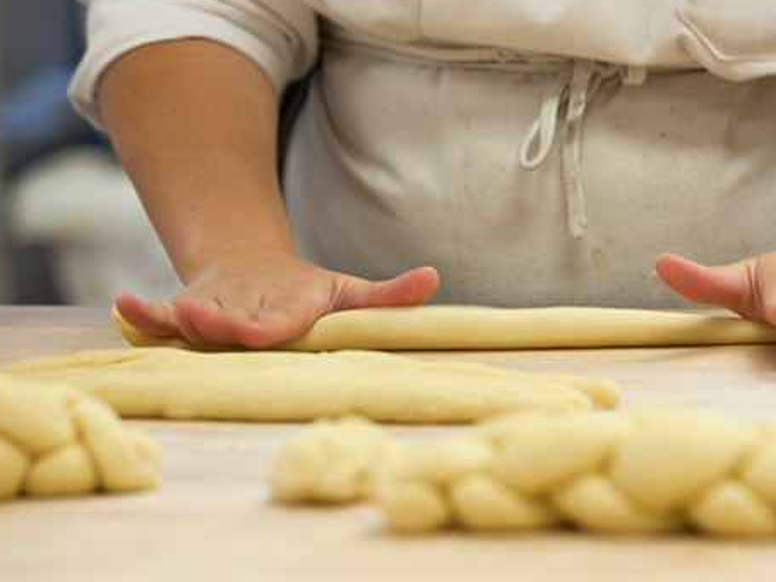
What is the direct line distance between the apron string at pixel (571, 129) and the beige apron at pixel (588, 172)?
3 centimetres

